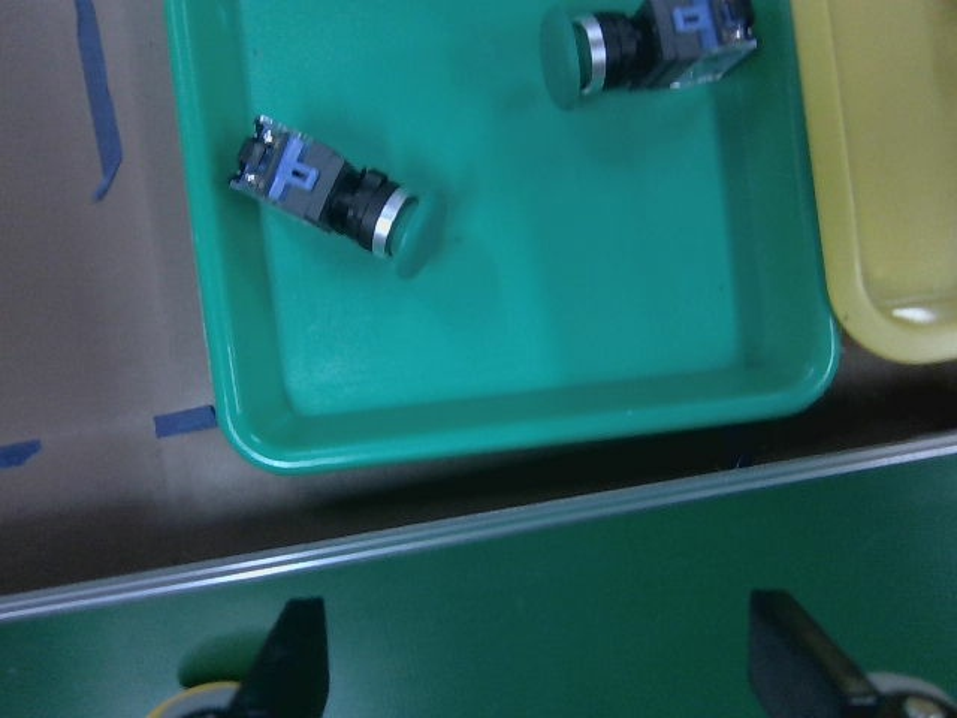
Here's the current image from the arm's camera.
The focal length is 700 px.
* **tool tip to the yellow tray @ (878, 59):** 28cm
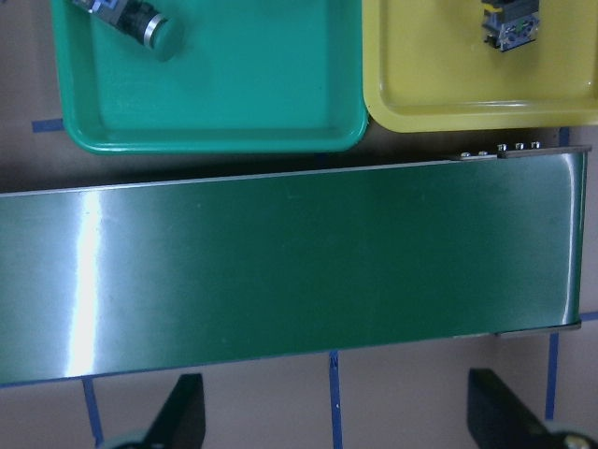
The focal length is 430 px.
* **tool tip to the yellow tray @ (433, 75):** 32cm
